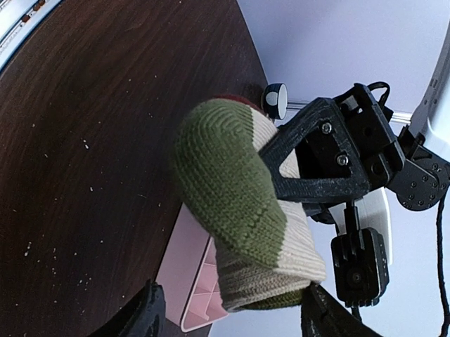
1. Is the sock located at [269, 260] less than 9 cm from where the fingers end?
Yes
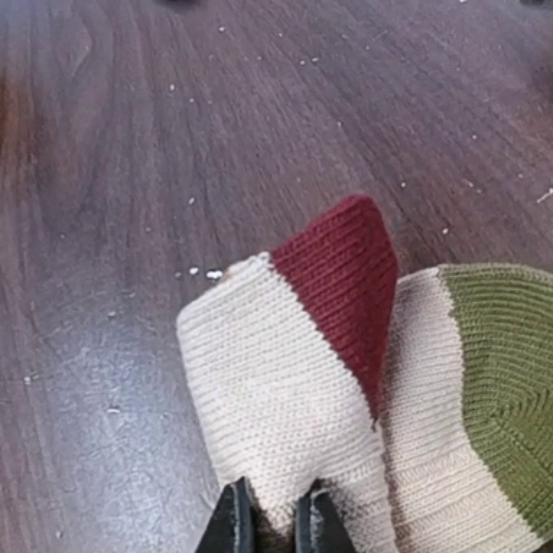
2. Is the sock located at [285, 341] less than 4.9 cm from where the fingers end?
Yes
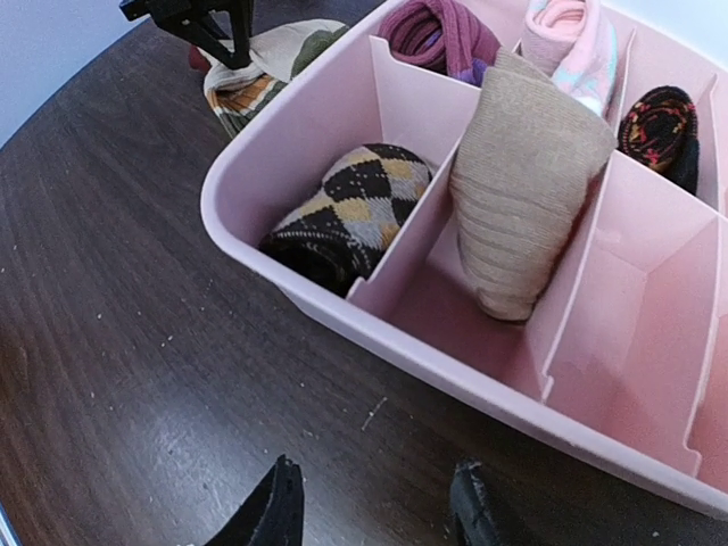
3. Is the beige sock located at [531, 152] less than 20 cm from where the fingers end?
Yes
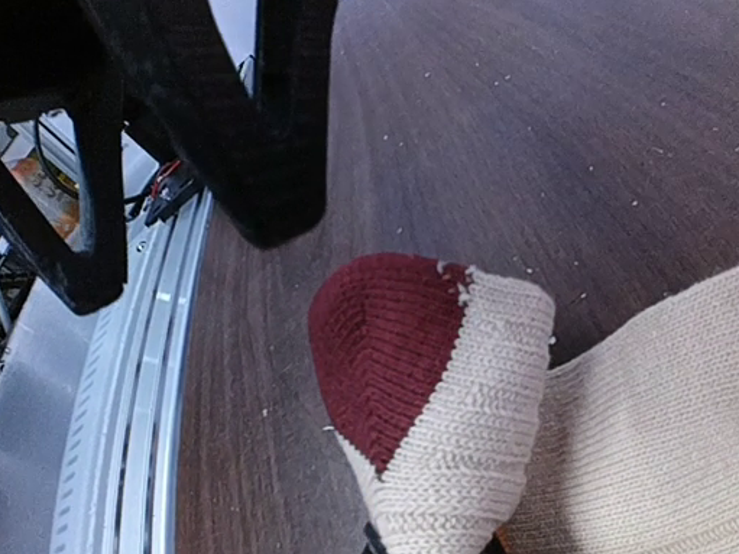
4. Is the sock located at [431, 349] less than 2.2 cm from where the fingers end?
No
